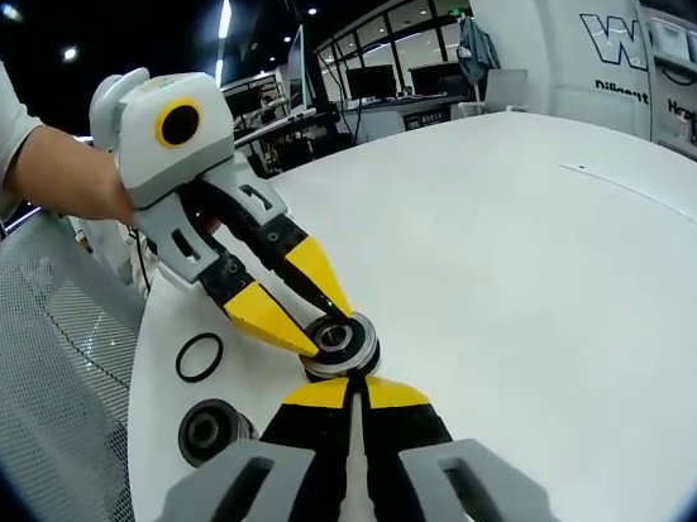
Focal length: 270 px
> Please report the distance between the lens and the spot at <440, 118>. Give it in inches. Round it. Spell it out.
seventy-seven inches
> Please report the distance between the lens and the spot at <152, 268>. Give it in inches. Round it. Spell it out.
thirty inches
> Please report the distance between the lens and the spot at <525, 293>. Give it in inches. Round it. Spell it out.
six inches
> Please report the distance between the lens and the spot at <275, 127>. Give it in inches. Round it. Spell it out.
twenty-four inches
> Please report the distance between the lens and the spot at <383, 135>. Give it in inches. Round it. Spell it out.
eighty-two inches
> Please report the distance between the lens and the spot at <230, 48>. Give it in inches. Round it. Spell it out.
one hundred twenty-two inches
